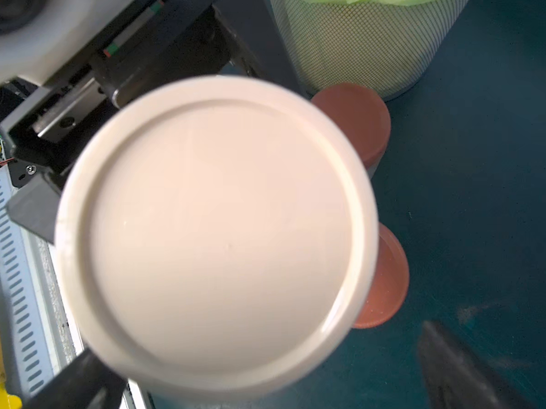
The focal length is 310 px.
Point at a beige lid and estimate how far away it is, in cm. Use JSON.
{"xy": [216, 223], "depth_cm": 7.1}
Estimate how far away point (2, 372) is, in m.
0.371
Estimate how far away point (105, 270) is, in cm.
6.8
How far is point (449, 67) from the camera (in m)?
0.416
